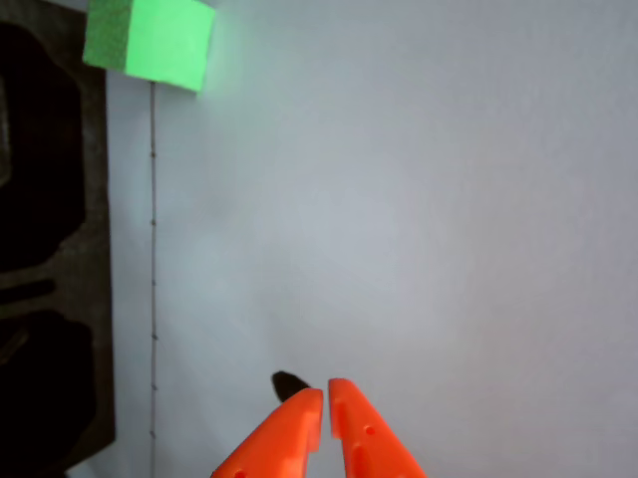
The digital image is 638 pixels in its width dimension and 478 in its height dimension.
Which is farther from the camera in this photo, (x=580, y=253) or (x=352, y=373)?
(x=352, y=373)

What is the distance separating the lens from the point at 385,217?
0.120 metres

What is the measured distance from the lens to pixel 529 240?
96 millimetres

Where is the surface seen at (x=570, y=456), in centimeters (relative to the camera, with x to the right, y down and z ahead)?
(7.3, 6.1, 9.8)

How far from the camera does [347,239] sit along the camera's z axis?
0.424 feet

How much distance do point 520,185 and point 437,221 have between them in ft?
0.081

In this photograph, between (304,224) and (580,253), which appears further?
(304,224)

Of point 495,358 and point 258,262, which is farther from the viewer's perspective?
point 258,262

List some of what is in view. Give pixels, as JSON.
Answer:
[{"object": "green block", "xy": [150, 43]}]

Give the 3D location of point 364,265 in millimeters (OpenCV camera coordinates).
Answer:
(17, 8, 127)

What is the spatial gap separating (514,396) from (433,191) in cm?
6.7

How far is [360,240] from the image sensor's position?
126 mm

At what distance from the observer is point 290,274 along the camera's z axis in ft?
0.483

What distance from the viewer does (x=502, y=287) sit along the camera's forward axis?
4.02 inches

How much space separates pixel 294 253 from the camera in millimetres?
144

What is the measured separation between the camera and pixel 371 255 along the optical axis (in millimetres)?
125
